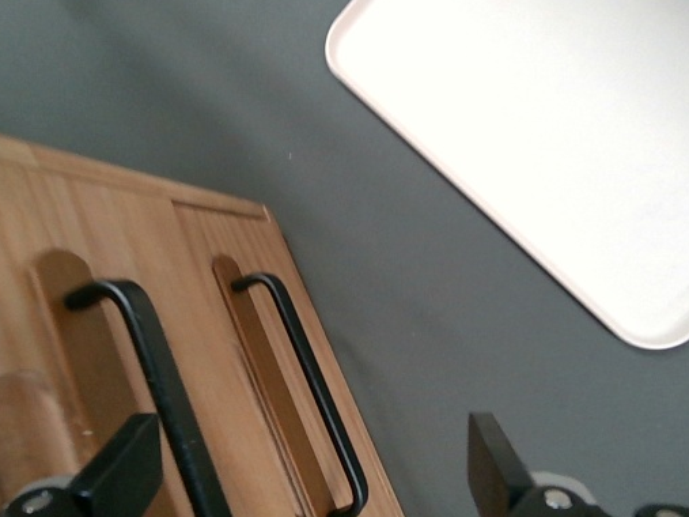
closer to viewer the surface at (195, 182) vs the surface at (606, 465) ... The surface at (606, 465).
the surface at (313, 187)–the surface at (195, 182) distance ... 124 mm.
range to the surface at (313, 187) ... 475 mm.
